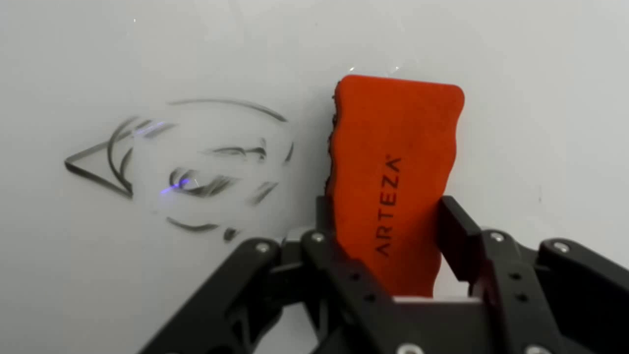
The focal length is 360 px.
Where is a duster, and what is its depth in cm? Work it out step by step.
Location: (395, 127)
Opposite edges: (331, 179), (442, 192)
Size in pixels = √((442 - 331)² + (192 - 179)²) = 112 px
Actual size ≈ 4.8 cm
Distance = focal length · actual size / size in pixels = 360 · 4.8 / 112 = 15.4 cm
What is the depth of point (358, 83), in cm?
14.6
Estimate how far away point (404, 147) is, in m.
0.150
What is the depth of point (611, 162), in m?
0.209
